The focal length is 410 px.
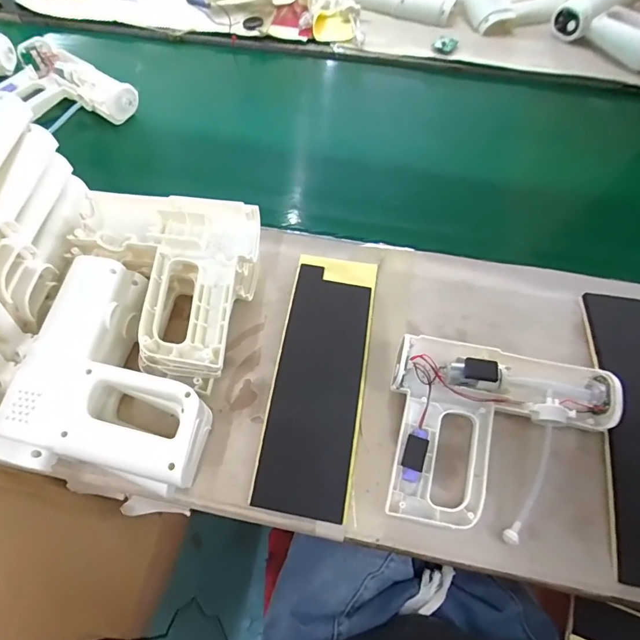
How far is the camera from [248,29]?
728 millimetres

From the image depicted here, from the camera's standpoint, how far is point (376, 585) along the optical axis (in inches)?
17.93

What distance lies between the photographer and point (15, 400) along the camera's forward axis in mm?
344

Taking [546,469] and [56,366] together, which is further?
[546,469]

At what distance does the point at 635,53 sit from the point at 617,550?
74.0 cm

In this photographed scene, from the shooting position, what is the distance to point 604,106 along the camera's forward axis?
28.85 inches

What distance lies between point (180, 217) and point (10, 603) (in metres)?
0.427

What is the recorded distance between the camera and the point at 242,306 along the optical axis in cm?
48.7

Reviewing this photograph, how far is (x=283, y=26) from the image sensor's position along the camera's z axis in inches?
29.30

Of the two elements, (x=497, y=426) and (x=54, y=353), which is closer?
(x=54, y=353)

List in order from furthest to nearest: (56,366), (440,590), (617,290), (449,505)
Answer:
(617,290) → (440,590) → (449,505) → (56,366)

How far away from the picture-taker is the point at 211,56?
74.1 centimetres

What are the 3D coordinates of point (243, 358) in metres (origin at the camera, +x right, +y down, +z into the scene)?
(-0.089, 0.045, 0.463)

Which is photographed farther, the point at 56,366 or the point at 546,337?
the point at 546,337

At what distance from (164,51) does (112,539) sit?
80.6 centimetres

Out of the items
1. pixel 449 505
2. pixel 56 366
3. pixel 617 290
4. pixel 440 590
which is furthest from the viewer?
pixel 617 290

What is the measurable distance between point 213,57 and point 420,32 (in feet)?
1.215

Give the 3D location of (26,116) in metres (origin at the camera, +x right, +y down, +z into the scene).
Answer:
(-0.302, -0.209, 0.402)

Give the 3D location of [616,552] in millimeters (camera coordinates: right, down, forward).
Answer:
(274, 216, 390)

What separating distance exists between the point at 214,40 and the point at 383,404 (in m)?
0.722

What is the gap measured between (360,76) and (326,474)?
71.0 centimetres

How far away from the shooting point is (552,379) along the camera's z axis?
439 mm

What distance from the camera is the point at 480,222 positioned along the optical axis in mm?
1042
